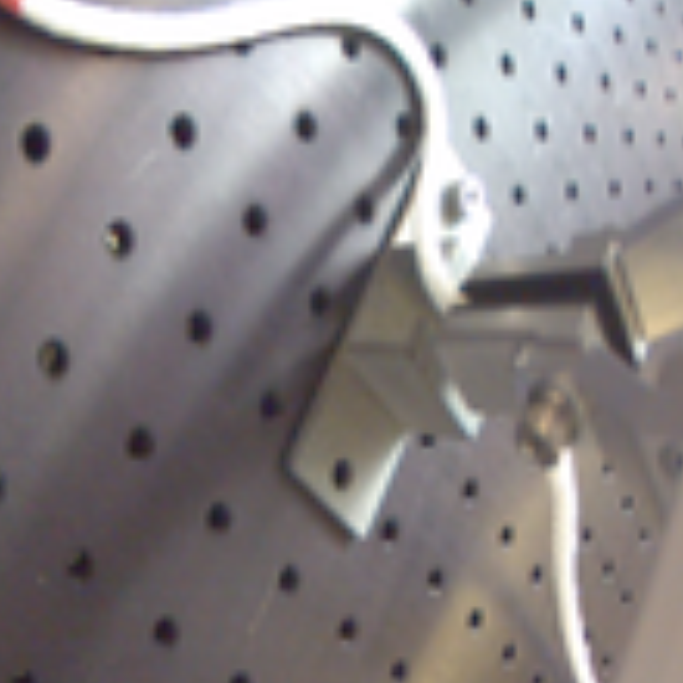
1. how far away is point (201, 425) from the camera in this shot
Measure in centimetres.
Maybe 14.9cm.
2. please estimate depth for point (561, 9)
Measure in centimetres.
About 23.4cm from the camera.
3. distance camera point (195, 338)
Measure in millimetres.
Maybe 155mm.
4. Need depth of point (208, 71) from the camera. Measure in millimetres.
It's about 146mm away.
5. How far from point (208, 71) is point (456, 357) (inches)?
3.0in
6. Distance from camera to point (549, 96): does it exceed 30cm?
Nope.
